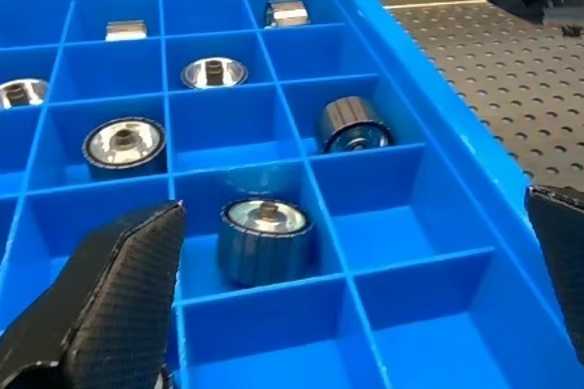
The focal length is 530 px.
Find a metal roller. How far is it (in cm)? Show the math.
Position in the image: (266, 232)
Edge pixels: (218, 242), (311, 242)
Apparent size = 311 - 218 = 93 px
True size ≈ 3.3 cm
Distance = focal length × true size / apparent size = 530 × 3.3 / 93 = 18.8 cm
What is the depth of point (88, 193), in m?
0.187
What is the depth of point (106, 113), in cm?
23.0
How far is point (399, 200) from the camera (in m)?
0.229
